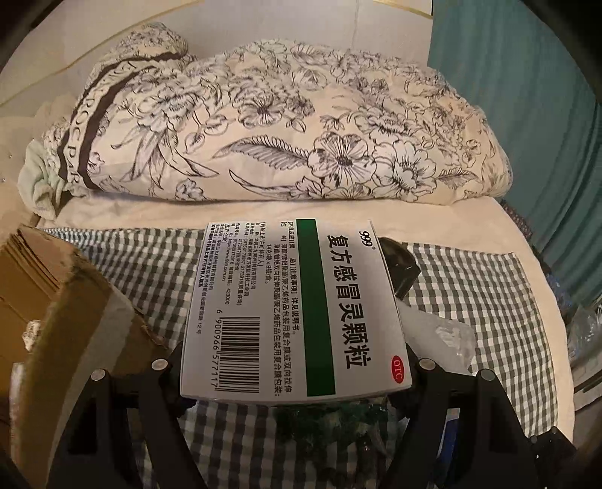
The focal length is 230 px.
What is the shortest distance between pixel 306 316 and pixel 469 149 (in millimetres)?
514

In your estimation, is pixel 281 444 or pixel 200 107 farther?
pixel 200 107

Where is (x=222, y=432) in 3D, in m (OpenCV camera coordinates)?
(-0.062, 0.156, 0.158)

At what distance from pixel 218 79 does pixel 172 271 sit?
32.7 centimetres

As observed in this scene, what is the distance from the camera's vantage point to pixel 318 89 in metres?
0.34

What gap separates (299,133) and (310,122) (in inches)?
1.09

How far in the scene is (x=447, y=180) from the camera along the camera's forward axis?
13.28 inches

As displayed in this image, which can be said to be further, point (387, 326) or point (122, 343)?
point (122, 343)

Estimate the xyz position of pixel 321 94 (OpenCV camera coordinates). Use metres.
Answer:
(0.053, -0.289, 0.333)

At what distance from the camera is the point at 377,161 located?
12.37 inches

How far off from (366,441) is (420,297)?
17.5cm

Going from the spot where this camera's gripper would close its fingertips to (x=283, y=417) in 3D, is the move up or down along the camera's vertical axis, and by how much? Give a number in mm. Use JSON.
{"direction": "down", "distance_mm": 106}

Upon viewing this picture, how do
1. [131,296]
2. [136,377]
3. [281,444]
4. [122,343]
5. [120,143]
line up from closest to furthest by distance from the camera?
[136,377] < [122,343] < [281,444] < [131,296] < [120,143]

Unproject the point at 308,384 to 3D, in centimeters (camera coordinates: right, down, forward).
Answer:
(0.5, 3.8, 6.2)

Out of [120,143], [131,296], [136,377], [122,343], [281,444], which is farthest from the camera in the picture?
[120,143]

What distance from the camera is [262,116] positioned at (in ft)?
0.96

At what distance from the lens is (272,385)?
0.203 ft

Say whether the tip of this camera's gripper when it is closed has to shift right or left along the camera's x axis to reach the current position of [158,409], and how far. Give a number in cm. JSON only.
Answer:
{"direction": "left", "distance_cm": 4.0}

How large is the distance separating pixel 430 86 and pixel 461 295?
483 millimetres

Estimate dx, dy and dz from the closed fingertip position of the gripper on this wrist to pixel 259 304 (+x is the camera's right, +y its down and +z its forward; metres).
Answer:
(-0.011, -0.019, -0.053)

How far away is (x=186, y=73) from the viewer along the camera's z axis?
0.32 meters

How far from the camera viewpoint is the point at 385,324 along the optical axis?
2.90 inches

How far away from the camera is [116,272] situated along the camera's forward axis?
0.875ft

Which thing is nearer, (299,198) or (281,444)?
(281,444)

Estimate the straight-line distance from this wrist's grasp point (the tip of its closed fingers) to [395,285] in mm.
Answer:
154

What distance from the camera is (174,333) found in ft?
0.72

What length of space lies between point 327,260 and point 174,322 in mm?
213
